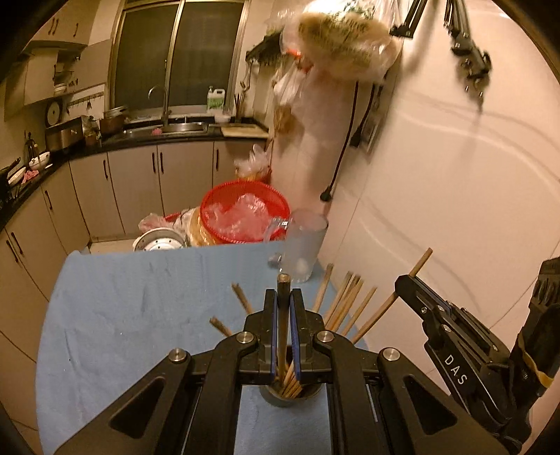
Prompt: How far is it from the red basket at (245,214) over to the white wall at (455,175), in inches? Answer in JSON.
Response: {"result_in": 24.5}

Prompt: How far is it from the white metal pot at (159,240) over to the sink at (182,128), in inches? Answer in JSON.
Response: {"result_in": 35.8}

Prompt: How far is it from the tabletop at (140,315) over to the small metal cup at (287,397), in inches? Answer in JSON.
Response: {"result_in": 12.2}

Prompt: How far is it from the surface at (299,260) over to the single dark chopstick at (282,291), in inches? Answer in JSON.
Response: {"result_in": 13.3}

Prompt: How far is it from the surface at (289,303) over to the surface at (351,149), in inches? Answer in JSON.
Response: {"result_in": 21.4}

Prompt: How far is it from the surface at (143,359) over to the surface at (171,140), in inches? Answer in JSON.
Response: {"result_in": 48.1}

